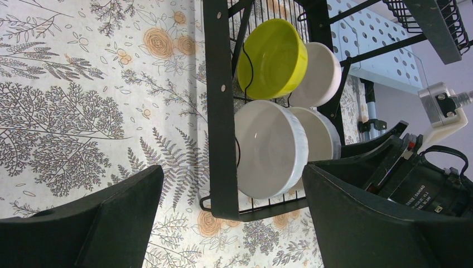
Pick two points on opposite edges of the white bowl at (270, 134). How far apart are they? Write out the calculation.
True span ≈ 10.8 cm
Edge pixels: (270, 101), (274, 195)
Span in the image = √((274 − 270)² + (195 − 101)²) = 94 px
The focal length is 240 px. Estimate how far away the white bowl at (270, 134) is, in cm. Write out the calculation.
Distance = focal length × true span / span in the image = 240 × 10.8 / 94 = 27.6 cm
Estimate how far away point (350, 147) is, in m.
0.343
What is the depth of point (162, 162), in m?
0.284
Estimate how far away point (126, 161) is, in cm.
25.8
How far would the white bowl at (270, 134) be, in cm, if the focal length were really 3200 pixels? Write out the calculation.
Distance = focal length × true span / span in the image = 3200 × 10.8 / 94 = 367.7 cm
